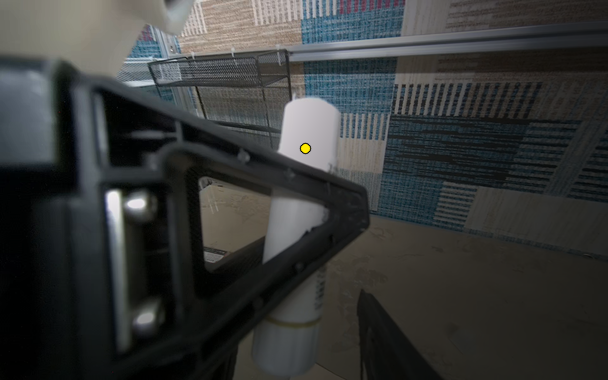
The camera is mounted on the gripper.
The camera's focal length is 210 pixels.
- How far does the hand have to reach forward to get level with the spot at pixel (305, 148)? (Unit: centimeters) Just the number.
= 1.2
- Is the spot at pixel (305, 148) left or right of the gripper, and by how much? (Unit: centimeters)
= right by 0.3
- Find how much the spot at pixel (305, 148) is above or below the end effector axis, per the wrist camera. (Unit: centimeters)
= up by 6.5
